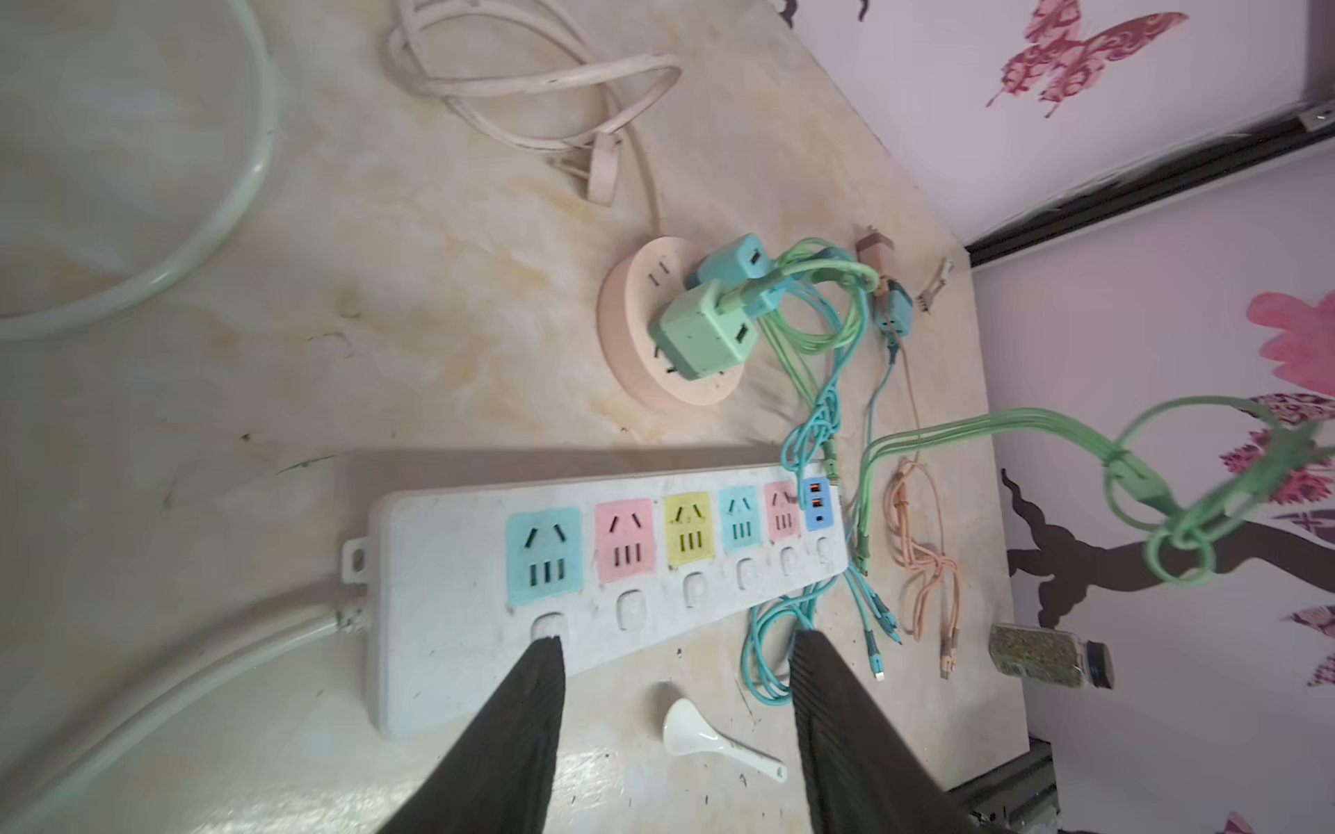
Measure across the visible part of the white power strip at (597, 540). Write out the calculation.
Real size ≈ 23.5 cm
Edges: (373, 626), (783, 470)
Size in the image = √((783 − 373)² + (626 − 470)²) = 439 px
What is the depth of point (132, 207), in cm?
15.8
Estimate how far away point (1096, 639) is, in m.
0.632
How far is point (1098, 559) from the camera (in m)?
0.650
